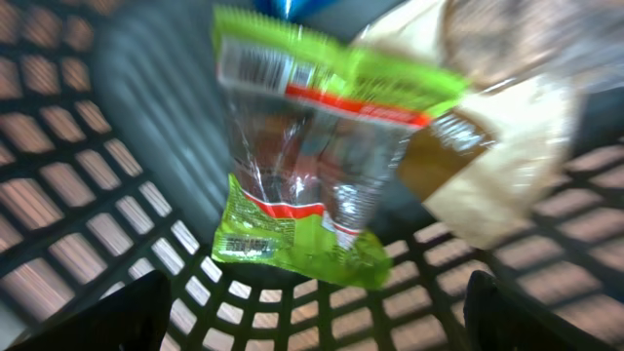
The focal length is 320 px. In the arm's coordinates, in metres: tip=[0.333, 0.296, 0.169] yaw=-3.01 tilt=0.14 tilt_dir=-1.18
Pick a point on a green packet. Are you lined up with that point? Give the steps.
Green packet: at (319, 161)
Where the gripper would land: (318, 181)
Error right in the picture ~ 0.001 m
Error up in the picture ~ 0.012 m
Picture right, in the arm's axes = (cos(yaw), sin(yaw)) = (cos(-3.01), sin(-3.01)) = (-0.991, -0.131)
Picture up, in the arm's axes = (-sin(yaw), cos(yaw)) = (0.131, -0.991)
Move = error right * picture right + error up * picture up = 0.001 * (-0.991, -0.131) + 0.012 * (0.131, -0.991) = (0.001, -0.012) m
New position = tip + move = (0.333, 0.296) + (0.001, -0.012) = (0.334, 0.284) m
Length of the move = sqrt(0.001**2 + (-0.012)**2) = 0.012 m
Lined up (within 0.02 m)? 0.012 < 0.02, so yes
